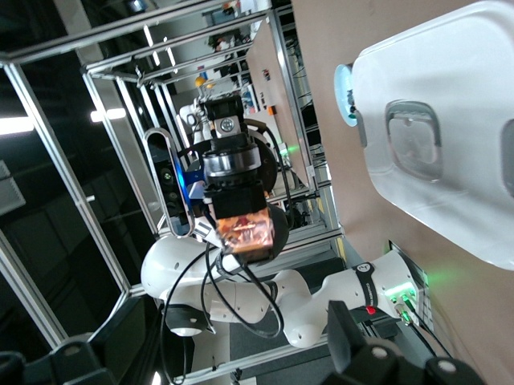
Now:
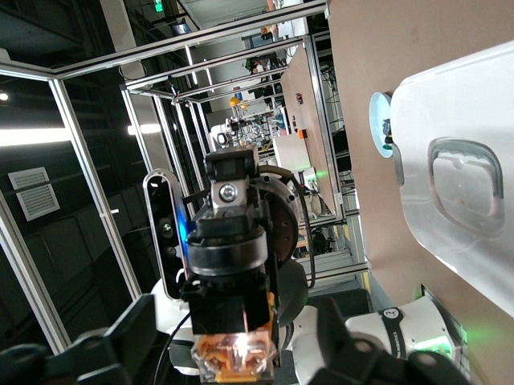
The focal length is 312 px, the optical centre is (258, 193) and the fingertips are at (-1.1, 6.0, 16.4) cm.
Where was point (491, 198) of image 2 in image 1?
[433, 148]
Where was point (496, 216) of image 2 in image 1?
[437, 163]
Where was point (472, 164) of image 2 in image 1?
[418, 120]
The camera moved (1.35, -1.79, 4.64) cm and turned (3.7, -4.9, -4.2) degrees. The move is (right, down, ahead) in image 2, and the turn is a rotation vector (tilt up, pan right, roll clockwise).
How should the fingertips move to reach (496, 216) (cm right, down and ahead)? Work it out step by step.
Match in image 1: (437, 163)
Lens distortion: small, but there's too little parallax to triangulate reliably
Depth by eye ≈ 27.0 cm
Right of the camera ≈ 20.9 cm
Down from the camera ≈ 2.0 cm
Offset = (right, down, depth) - fingertips = (20.9, 2.0, 27.0) - (-1.1, 6.0, 16.4) = (22.0, -4.0, 10.6) cm
Would closing now pinch that exact spot? no
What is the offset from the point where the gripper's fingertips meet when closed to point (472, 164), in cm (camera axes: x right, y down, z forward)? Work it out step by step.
Match in image 1: (418, 120)
Lens distortion: small, but there's too little parallax to triangulate reliably
Depth by eye ≈ 28.7 cm
Right of the camera ≈ 19.9 cm
Down from the camera ≈ -2.8 cm
Offset = (right, down, depth) - fingertips = (19.9, -2.8, 28.7) - (-1.1, 6.0, 16.4) = (21.0, -8.8, 12.3) cm
Would closing now pinch that exact spot? no
